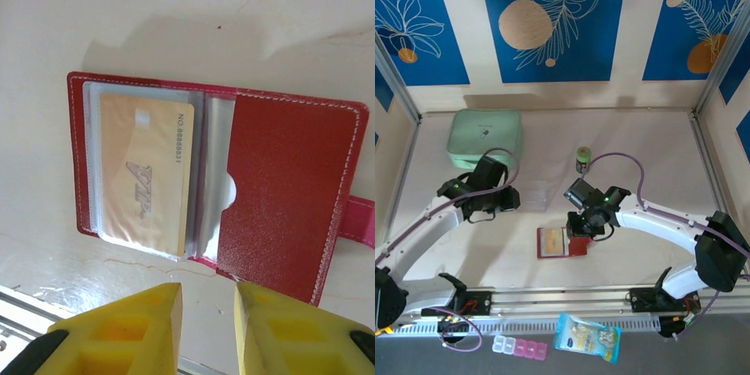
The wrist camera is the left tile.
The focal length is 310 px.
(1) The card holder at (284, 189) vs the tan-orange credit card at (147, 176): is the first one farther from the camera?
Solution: no
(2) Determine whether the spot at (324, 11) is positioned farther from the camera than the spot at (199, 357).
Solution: no
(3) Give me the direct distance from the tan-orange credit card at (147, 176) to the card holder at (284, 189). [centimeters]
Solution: about 7.3 centimeters
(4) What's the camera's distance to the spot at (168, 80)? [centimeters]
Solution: about 16.1 centimeters
